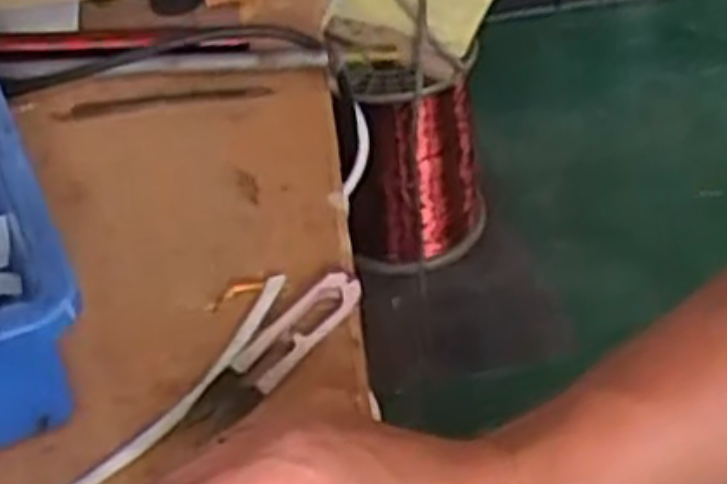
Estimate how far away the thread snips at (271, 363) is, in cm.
48.9
